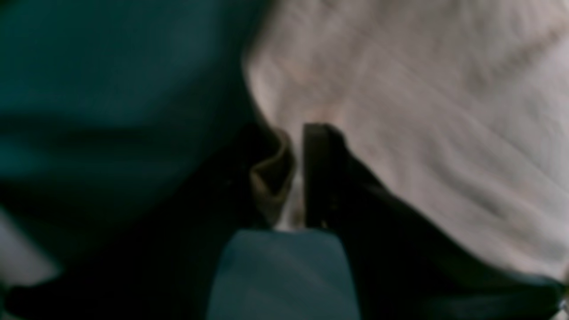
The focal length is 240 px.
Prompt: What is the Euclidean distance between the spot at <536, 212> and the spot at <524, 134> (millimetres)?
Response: 62

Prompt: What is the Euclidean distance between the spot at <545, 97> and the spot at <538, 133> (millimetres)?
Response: 29

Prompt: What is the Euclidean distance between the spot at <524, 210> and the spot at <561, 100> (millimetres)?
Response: 100

